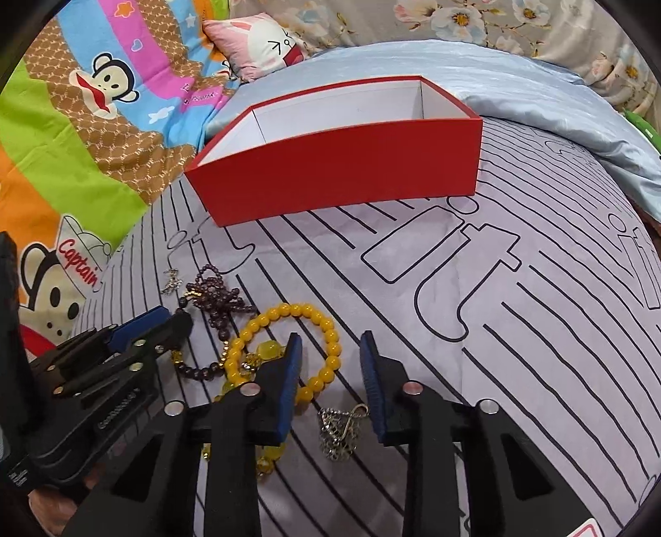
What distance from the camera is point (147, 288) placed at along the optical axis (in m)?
0.20

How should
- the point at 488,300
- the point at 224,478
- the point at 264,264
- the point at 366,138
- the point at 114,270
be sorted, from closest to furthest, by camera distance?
the point at 224,478
the point at 488,300
the point at 366,138
the point at 264,264
the point at 114,270

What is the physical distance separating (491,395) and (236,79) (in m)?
1.02

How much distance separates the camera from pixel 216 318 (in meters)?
0.15

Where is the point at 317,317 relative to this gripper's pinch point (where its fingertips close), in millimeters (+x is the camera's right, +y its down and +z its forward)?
(-9, -15, 11)

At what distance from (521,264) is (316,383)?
14.2cm

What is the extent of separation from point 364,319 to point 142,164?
50.0 centimetres

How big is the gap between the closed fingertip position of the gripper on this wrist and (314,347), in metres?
0.01

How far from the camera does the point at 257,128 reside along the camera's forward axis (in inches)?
11.64

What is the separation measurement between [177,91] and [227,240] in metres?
0.57

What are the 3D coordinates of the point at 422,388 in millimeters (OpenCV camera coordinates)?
(30, 36, 75)

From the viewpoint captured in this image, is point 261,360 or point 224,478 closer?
point 224,478

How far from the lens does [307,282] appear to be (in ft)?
0.52

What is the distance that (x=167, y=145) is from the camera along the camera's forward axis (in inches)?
15.59

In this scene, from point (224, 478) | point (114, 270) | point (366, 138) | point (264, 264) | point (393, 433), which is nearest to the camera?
point (224, 478)

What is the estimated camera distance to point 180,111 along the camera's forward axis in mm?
419

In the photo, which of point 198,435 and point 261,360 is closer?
point 198,435

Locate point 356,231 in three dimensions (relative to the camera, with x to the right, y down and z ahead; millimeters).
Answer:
(17, -32, 175)

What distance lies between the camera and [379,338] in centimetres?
13.0

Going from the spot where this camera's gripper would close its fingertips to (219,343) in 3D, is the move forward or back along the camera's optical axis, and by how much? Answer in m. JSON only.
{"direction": "forward", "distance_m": 0.020}

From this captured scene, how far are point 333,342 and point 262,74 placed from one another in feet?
3.15

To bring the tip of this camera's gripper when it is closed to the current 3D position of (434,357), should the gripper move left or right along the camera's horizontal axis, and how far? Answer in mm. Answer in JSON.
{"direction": "right", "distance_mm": 50}

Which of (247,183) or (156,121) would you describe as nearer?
(247,183)

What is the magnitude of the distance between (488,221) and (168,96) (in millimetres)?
696

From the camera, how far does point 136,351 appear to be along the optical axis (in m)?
0.10

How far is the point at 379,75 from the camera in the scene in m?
0.36

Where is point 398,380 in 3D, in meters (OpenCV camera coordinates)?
(0.023, 0.036, 0.083)
